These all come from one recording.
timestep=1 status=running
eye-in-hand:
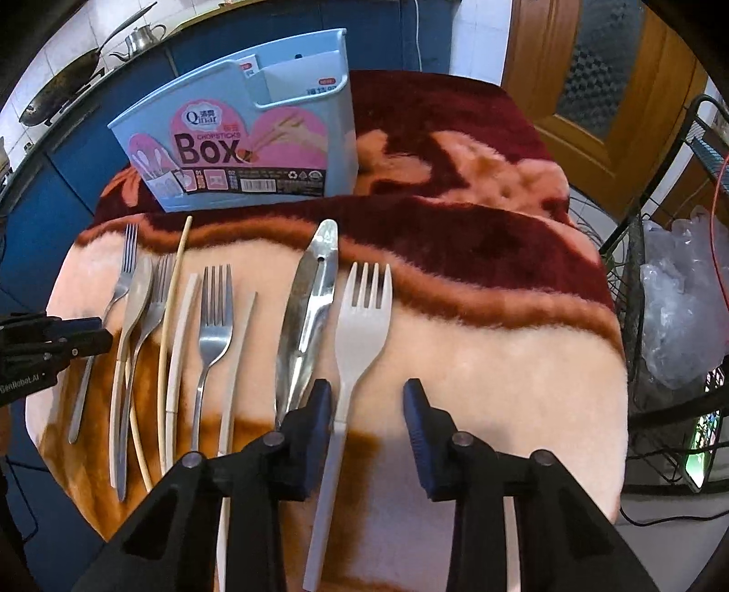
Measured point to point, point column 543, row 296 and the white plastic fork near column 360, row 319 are 10.4 cm apart.
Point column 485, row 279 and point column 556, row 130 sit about 130.0 cm from each other.
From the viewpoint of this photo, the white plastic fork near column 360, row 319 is 13.6 cm away.
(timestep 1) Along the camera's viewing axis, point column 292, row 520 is 9.9 cm out.
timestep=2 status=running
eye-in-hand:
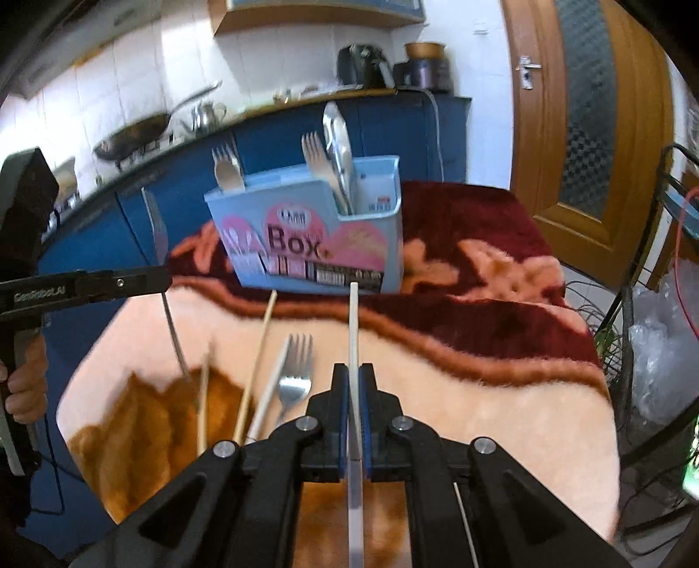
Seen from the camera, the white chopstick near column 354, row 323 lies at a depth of 14.4 cm.
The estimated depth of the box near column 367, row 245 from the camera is 21.6 cm.
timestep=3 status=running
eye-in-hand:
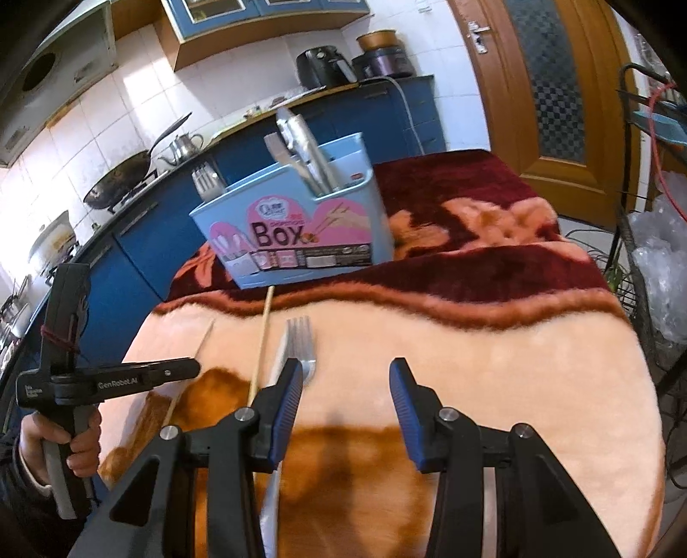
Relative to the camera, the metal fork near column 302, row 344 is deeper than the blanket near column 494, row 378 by 6.3 cm.
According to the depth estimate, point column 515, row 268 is 17.0 cm from the camera.
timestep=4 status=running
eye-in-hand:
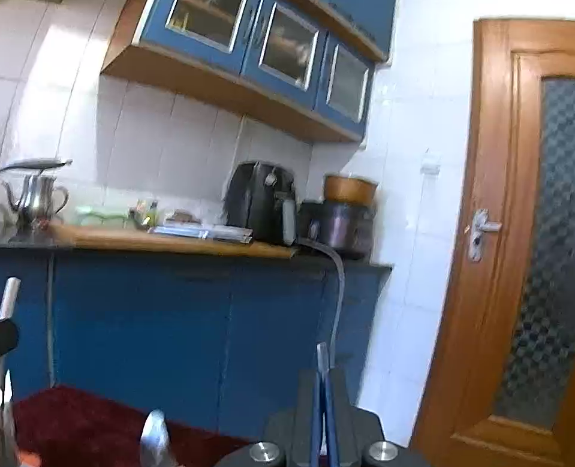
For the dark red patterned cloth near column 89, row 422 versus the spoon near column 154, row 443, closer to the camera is the spoon.
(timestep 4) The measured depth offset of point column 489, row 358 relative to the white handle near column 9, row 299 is 89.6 cm.
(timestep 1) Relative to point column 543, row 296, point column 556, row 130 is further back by 67.0 cm.
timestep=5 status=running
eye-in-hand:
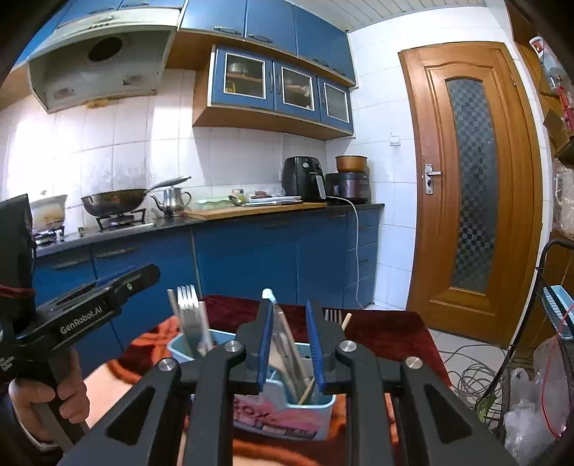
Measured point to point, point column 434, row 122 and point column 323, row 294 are 122.3 cm apart.
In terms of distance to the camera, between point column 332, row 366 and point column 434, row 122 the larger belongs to point column 434, row 122.
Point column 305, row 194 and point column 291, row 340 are 109.0 cm apart.
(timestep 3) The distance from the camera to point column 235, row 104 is 95.7 cm.
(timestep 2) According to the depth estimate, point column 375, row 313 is 22.3 cm from the camera.
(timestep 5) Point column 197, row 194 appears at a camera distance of 115.6 cm.
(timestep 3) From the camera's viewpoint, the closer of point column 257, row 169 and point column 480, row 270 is point column 480, row 270.
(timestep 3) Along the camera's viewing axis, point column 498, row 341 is 13.9 cm out.
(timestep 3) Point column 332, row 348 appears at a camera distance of 18.3 cm.
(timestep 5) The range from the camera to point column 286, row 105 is 105.0 cm.
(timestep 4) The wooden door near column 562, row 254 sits 97.4 cm from the camera.
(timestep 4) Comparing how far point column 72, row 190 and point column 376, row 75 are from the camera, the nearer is point column 72, row 190.
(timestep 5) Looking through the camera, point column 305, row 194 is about 122.6 cm away.
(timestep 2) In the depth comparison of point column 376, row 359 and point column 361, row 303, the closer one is point column 376, row 359.
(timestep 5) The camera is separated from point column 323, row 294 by 120.6 cm.
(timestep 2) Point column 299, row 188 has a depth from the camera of 19.1 cm.
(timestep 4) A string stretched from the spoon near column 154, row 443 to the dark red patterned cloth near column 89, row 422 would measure 29.7 cm.
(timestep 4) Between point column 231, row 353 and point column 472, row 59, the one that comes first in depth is point column 231, row 353.
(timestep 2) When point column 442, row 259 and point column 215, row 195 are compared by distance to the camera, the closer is point column 215, row 195.
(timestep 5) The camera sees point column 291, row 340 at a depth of 22.1 cm.
